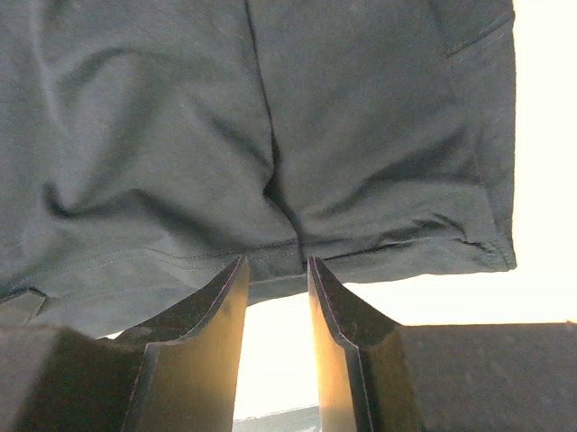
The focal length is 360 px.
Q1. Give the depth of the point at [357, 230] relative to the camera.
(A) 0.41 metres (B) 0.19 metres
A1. B

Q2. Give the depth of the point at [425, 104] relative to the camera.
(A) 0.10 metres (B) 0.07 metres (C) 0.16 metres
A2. C

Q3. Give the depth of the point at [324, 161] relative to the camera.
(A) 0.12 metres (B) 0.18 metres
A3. B

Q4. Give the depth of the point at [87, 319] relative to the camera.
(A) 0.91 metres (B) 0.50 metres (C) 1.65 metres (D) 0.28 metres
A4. D

